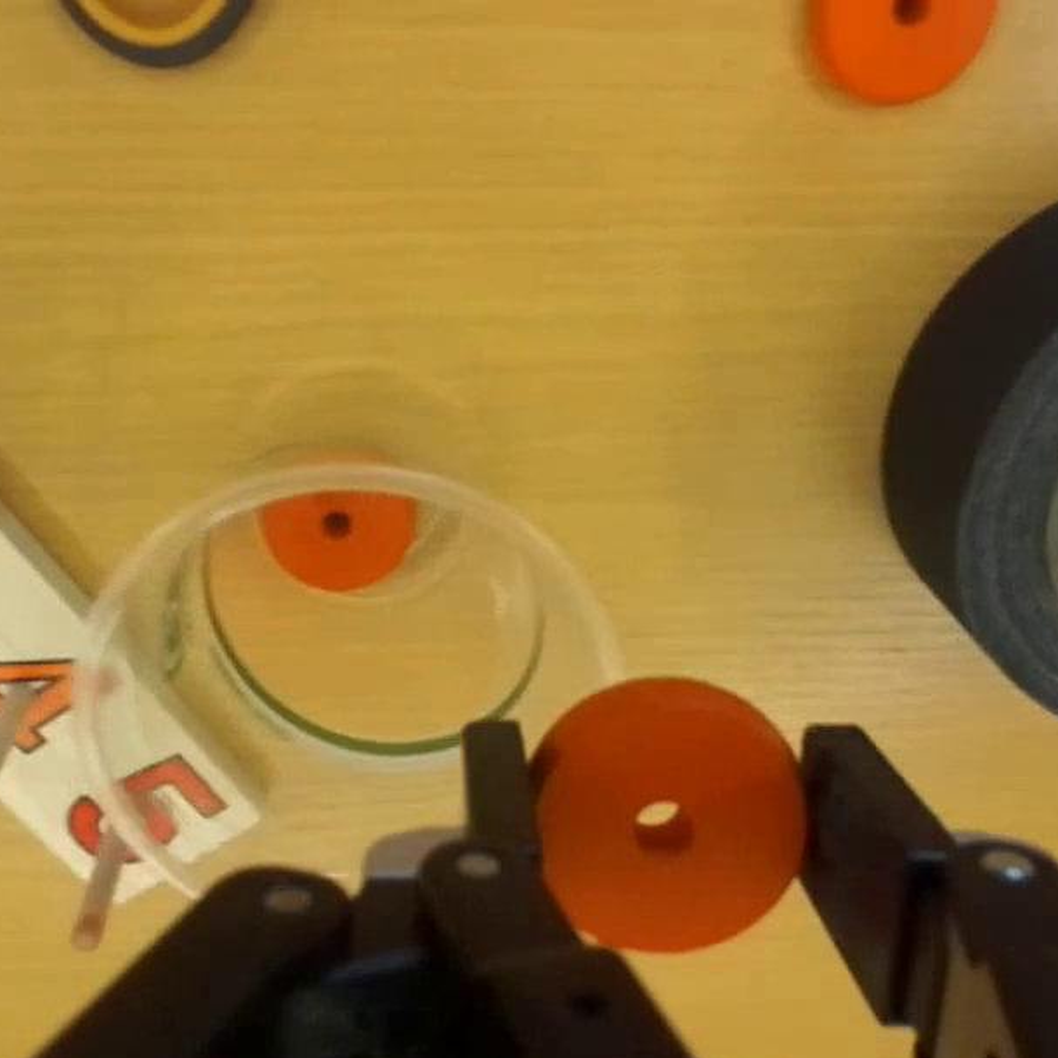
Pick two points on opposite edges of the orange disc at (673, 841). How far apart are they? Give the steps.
Physical size ≈ 3.6 cm
Edge pixels: (653, 676), (688, 952)
Apparent size = sqrt((688 - 653)^2 + (952 - 676)^2) = 278 px
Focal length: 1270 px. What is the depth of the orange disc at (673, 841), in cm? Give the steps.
Depth = focal length * physical size / apparent size = 1270 * 3.6 / 278 = 16.4 cm
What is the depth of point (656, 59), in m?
0.269
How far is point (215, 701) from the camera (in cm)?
33.9
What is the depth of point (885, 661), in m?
0.343
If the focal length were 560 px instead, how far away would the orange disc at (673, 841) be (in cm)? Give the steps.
Depth = focal length * physical size / apparent size = 560 * 3.6 / 278 = 7.3 cm
